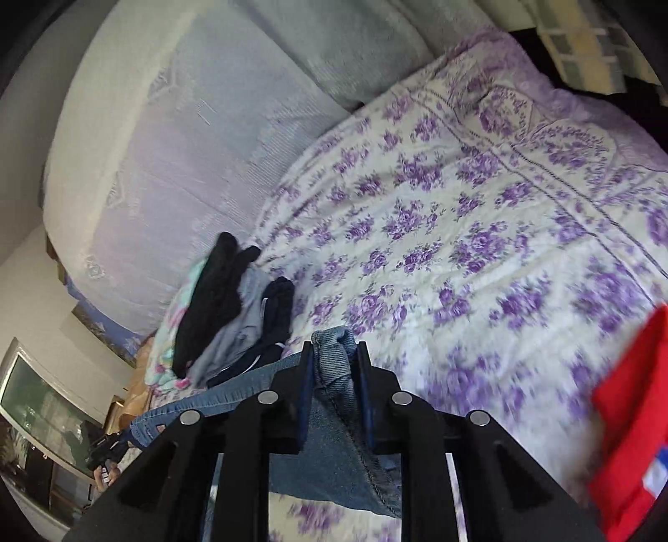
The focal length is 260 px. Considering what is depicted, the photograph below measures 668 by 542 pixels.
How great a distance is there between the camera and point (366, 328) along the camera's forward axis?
31.0 centimetres

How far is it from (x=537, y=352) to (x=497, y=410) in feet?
0.181

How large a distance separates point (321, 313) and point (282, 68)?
0.517m

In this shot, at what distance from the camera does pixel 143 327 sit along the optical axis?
1106mm

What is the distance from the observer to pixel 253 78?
415 millimetres

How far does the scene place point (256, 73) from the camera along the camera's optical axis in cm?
40.7

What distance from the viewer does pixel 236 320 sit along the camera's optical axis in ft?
1.270

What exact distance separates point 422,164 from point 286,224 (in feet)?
1.125

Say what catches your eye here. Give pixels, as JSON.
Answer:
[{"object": "jeans", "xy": [334, 438]}, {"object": "red cloth", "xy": [631, 421]}]

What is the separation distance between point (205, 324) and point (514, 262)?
423mm

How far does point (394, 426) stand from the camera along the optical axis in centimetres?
6.7

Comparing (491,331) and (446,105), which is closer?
(491,331)

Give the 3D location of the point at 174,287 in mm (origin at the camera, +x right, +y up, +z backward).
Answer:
(-670, -11, -923)

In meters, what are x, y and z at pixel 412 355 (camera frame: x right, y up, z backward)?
(0.076, -0.071, -0.241)

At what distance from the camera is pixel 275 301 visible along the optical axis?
433mm

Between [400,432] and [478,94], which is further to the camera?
[478,94]

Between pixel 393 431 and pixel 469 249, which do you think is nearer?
pixel 393 431

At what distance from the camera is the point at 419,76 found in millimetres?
386
